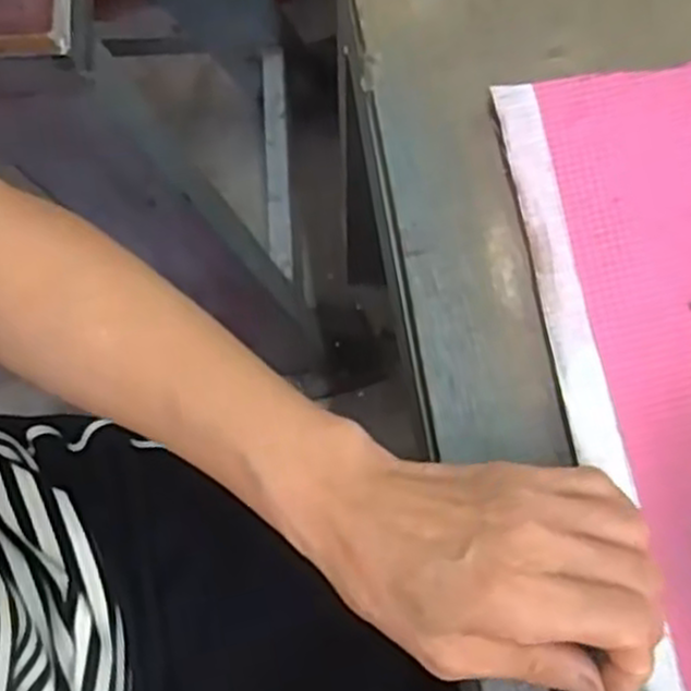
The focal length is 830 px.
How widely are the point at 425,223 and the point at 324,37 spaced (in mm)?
821

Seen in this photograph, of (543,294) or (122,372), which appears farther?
(543,294)

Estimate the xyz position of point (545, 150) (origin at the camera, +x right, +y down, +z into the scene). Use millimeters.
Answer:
(95, -92, 383)

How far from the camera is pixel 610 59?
0.408 m

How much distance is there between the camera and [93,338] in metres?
0.337

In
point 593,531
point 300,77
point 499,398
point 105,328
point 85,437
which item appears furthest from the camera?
point 300,77

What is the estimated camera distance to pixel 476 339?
37.8 centimetres

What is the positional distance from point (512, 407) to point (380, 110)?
0.161 metres

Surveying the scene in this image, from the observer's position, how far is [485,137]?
1.301 ft

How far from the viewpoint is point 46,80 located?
493mm

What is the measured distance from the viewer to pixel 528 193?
38.1 cm

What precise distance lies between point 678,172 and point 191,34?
0.725 meters

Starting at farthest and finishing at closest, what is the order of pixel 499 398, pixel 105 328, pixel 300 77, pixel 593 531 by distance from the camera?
pixel 300 77 → pixel 499 398 → pixel 105 328 → pixel 593 531

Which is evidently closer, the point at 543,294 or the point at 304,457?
the point at 304,457

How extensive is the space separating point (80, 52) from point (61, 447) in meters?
0.242

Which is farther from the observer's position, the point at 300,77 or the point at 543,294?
the point at 300,77

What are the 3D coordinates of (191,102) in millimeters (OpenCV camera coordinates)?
(-221, -349, 1165)

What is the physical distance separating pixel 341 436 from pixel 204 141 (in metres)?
0.957

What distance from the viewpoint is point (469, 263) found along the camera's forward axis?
0.385 metres

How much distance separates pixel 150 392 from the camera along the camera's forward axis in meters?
0.339

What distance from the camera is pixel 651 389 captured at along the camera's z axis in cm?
36.3

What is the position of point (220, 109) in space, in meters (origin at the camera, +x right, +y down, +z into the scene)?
(-0.181, -0.344, 1.180)

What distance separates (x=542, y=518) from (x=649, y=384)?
0.320 ft
